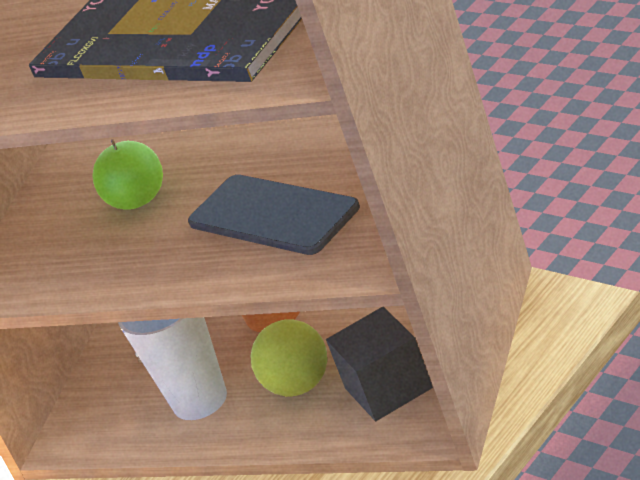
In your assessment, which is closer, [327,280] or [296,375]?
[327,280]

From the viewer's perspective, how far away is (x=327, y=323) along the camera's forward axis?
165.3 centimetres

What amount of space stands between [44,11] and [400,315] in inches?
16.33

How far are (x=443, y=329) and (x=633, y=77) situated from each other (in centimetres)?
168.0

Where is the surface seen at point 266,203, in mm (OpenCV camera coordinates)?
(-44, -30, 1495)

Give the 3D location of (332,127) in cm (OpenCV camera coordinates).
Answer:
(1.1, -9.8, 157.4)

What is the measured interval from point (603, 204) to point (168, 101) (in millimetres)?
1525

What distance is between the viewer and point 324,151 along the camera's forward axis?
154.7 cm

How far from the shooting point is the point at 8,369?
161.3 centimetres

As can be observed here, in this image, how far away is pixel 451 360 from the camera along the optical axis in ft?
4.663

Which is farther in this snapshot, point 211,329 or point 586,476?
point 586,476

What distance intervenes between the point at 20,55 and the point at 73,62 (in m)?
0.084

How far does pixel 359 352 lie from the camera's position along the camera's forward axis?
1513 millimetres

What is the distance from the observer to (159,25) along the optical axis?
1400mm

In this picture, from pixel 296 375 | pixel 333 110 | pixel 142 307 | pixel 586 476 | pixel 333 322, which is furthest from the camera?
pixel 586 476

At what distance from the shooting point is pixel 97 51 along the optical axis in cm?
139.7

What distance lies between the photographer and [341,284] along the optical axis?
54.76 inches
